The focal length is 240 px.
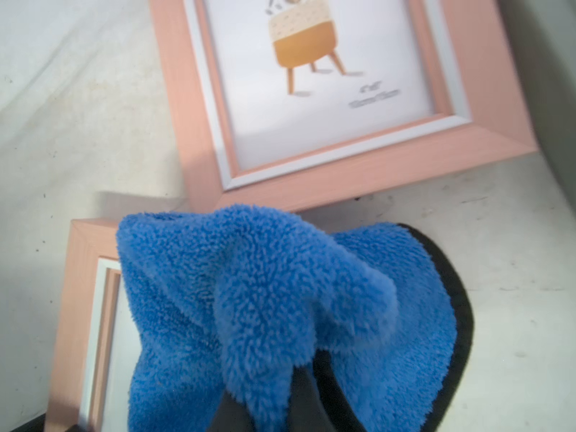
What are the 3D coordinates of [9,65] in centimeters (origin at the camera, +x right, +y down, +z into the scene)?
(-18.9, -9.5, 14.6)

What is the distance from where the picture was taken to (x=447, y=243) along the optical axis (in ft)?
0.400

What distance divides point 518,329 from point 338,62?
0.463 feet

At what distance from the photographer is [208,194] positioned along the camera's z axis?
0.112 m

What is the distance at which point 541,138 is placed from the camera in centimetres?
11.7

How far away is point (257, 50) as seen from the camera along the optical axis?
0.121 meters

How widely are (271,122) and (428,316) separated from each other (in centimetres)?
11.1

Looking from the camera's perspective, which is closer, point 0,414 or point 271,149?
point 271,149

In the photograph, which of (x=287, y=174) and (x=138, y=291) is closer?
(x=138, y=291)

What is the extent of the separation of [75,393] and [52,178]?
12.5 centimetres

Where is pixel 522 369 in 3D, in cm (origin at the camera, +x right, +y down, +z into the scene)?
(10.5, 6.4, 12.0)

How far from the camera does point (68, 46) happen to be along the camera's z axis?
141 mm

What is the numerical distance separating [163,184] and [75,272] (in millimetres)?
78

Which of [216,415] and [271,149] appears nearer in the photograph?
[216,415]

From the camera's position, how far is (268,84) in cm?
12.0

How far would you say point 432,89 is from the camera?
0.368 feet

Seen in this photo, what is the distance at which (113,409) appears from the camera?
137 millimetres

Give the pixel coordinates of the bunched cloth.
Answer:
(261, 298)
